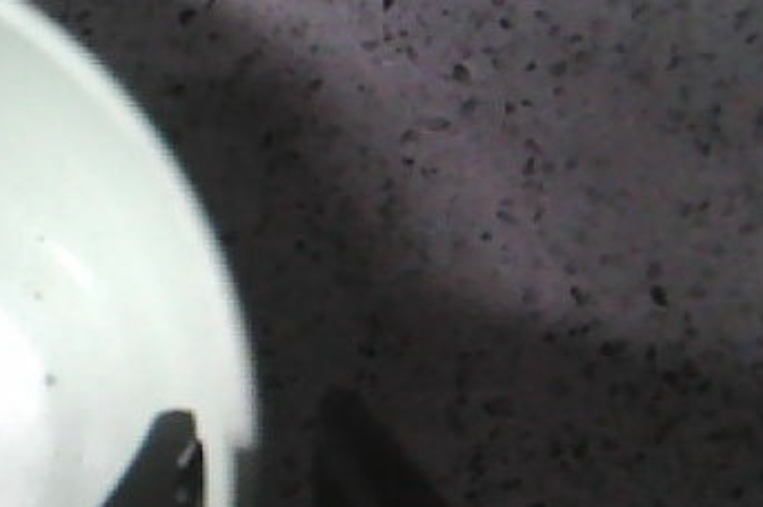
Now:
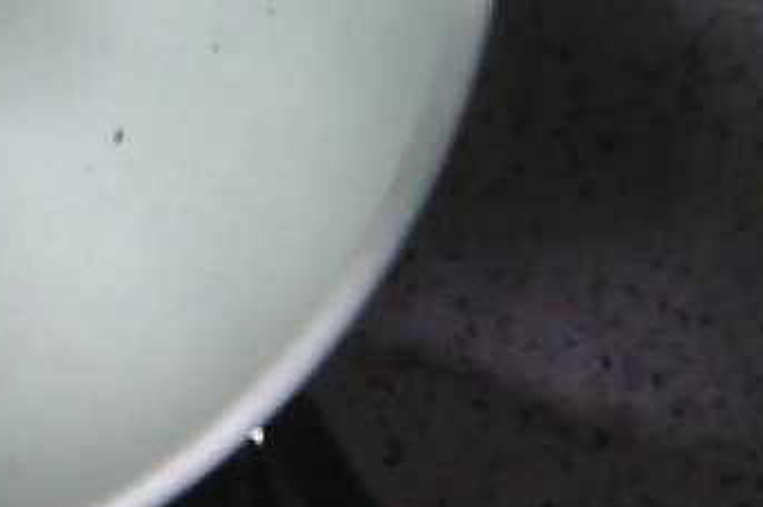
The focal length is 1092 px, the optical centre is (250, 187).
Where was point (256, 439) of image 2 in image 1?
on the gripper
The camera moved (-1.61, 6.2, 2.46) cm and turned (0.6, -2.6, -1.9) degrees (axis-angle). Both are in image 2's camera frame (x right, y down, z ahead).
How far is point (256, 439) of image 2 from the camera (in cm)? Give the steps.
Match in image 1: it moves with the camera, so can't triangulate
Depth by eye: about 10.1 cm
